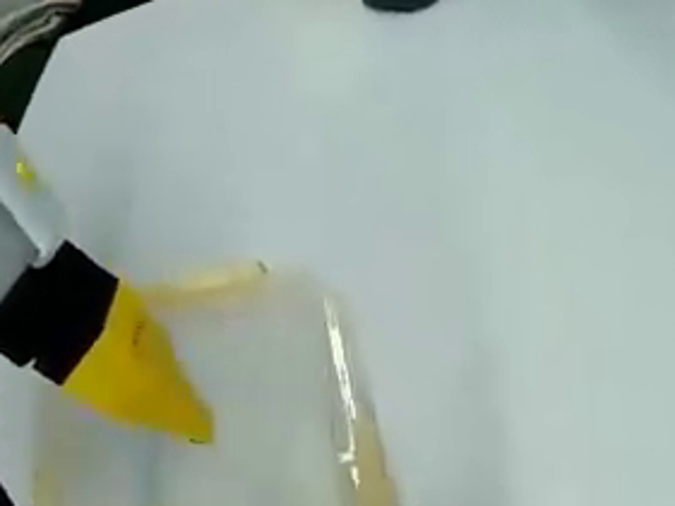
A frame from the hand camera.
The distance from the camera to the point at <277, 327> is 241 mm.
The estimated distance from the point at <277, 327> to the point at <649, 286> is 191 mm.
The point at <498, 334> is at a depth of 223 mm.
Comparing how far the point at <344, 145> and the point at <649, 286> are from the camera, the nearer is the point at <649, 286>.
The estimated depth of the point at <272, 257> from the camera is 262 mm.
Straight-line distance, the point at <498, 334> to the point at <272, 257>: 120 mm.
